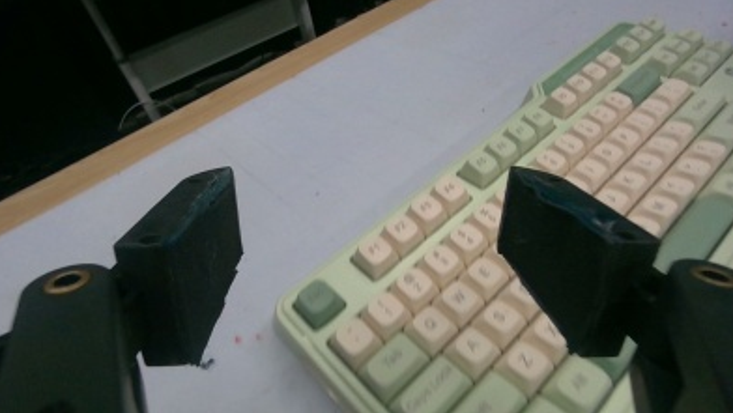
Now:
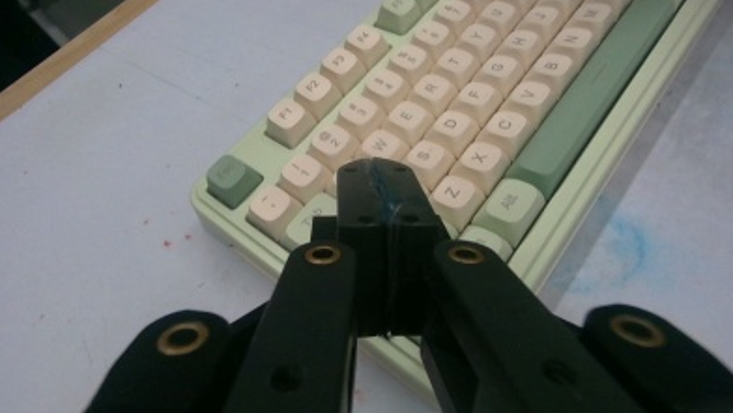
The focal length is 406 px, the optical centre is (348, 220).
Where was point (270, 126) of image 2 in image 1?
[358, 256]
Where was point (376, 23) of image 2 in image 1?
[459, 173]
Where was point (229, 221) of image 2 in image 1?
[310, 342]
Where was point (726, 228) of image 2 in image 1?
out of view
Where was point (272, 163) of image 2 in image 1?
[355, 292]
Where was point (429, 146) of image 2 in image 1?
[504, 308]
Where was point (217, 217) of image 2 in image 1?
[299, 335]
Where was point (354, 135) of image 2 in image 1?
[435, 282]
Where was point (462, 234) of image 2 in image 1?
[530, 404]
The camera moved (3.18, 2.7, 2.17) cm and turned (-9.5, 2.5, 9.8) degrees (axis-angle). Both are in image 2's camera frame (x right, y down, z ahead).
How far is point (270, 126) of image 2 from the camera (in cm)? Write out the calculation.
In image 1: (358, 256)
Lens distortion: small
Without the rotation = (358, 256) rotated by (9.5, -2.5, -9.8) degrees = (341, 188)
Shift in x = 341 - 270 = 71 px
Pixels from centre = 341 - 348 = -7 px
Depth = (focal length * move right - pixels from centre * move ahead) / shift = (406 * 3.18 - (-7) * 2.17) / 71 = (1291.08 - (-15.19)) / 71 = 1306.27 / 71 = 18.4 cm
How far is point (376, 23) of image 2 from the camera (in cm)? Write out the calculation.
In image 1: (459, 173)
Lens distortion: small
Without the rotation = (459, 173) rotated by (9.5, -2.5, -9.8) degrees = (428, 86)
Shift in y = 86 - 23 = 63 px
Pixels from centre = 86 - 220 = -134 px
Depth = (focal length * move down - pixels from centre * move ahead) / shift = (406 * 2.7 - (-134) * 2.17) / 63 = (1096.2 - (-290.78)) / 63 = 1386.98 / 63 = 22.0 cm
